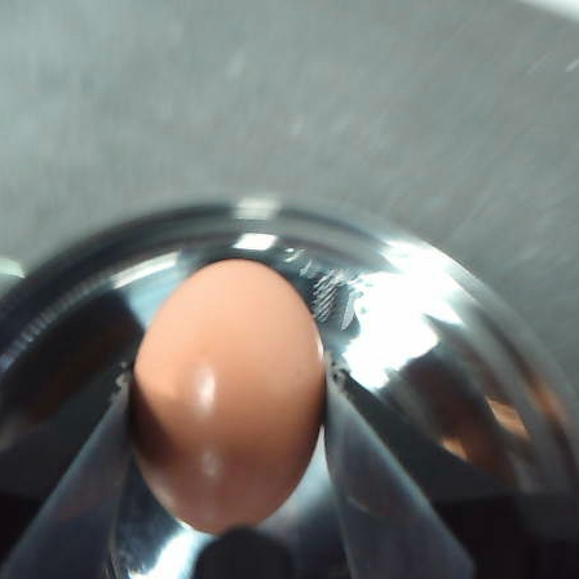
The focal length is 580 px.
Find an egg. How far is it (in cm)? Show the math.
Position in the image: (229, 378)
Edges: (228, 260), (228, 527)
Span in pixels = 527 − 260 = 267 px
Actual span ≈ 5.6 cm
Distance from the camera = focal length × actual span / span in pixels = 580 × 5.6 / 267 = 12.2 cm
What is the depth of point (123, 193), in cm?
40.9
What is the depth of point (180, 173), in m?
0.413
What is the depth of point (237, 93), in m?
0.444
